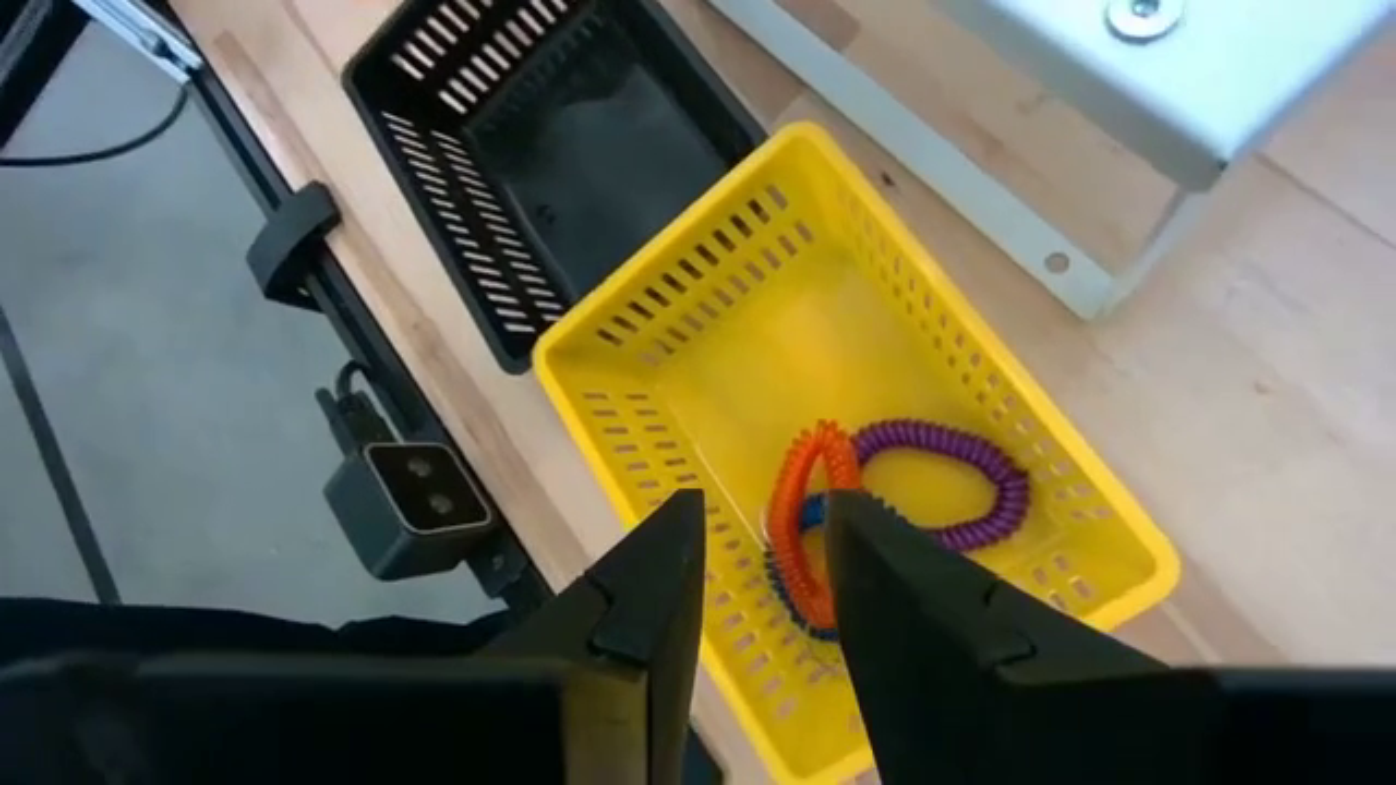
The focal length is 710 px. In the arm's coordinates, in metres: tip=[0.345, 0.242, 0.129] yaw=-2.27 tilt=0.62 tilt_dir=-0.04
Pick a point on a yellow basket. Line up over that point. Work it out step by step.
Yellow basket: at (653, 393)
Going straight down, the gripper lands at: (897, 498)
Offset right in the picture ≈ -0.087 m
Offset up in the picture ≈ 0.039 m
Picture right, in the arm's axes = (cos(yaw), sin(yaw)) = (cos(-2.27), sin(-2.27)) = (-0.644, -0.765)
Picture up, in the arm's axes = (-sin(yaw), cos(yaw)) = (0.765, -0.644)
Move = offset right × picture right + offset up × picture up = -0.087 × (-0.644, -0.765) + 0.039 × (0.765, -0.644) = (0.086, 0.041) m
Target = tip + move = (0.345, 0.242) + (0.086, 0.041) = (0.431, 0.283) m
Length of the move = √(0.086² + 0.041²) = 0.095 m
Lined up before moving (within 0.02 m)? 0.095 ≥ 0.02, so no
